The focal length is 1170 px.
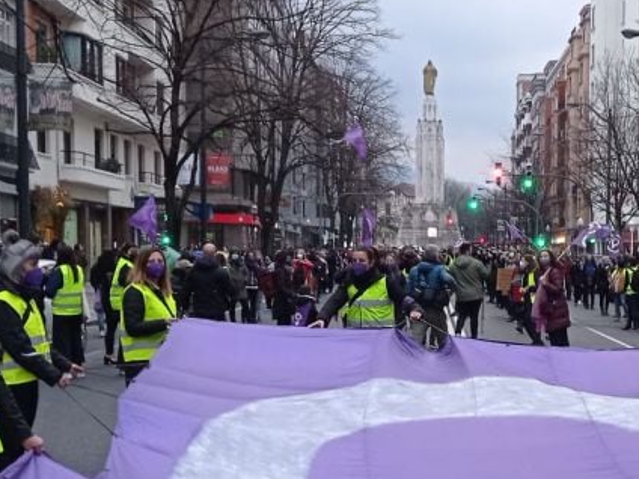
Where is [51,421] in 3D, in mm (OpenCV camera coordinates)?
(-2876, 1983, 13063)

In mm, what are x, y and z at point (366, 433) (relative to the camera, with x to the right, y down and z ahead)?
(295, 1208, 7261)

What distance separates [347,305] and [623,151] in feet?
146

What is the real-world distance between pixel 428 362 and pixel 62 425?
18.4 ft

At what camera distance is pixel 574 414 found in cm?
742

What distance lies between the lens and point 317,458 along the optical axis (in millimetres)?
6908

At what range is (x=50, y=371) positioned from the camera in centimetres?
715

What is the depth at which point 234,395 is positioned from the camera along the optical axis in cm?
794

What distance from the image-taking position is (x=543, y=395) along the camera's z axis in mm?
7805

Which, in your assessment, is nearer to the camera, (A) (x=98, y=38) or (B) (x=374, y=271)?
(B) (x=374, y=271)

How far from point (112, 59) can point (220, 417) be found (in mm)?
48157

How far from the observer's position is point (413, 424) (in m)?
7.37

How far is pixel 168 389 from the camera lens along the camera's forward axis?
7.86 metres

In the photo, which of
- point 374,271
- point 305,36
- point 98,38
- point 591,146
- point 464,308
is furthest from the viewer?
point 591,146

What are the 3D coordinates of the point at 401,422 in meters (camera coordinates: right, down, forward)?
(0.52, 1.17, 7.42)

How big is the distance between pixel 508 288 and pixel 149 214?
1062 centimetres

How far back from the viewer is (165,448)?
6864 mm

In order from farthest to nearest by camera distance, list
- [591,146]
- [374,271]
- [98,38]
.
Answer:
[591,146], [98,38], [374,271]

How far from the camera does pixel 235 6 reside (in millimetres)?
37344

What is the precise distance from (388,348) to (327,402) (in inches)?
42.5

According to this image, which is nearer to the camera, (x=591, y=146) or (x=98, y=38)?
(x=98, y=38)

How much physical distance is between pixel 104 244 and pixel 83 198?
217 inches
